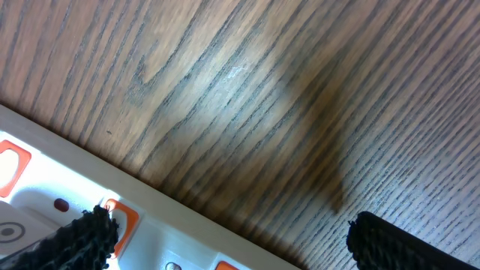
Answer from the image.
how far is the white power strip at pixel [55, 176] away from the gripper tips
about 3.1 in
